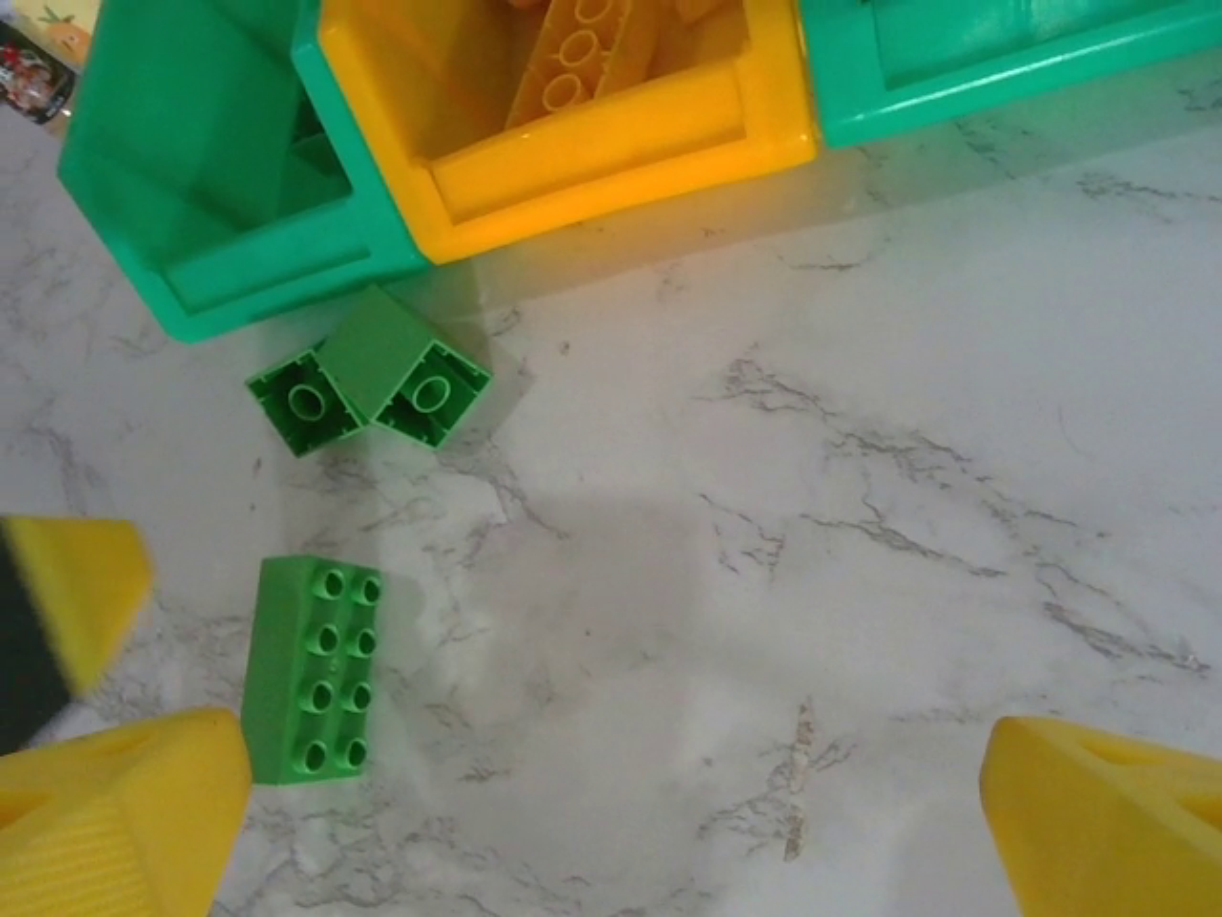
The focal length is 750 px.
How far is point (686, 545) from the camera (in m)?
0.20
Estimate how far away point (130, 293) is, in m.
0.36
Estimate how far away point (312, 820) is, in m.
0.23
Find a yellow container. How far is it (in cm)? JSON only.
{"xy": [430, 71], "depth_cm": 23.1}
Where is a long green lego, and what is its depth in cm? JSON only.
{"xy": [308, 696], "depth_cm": 20.9}
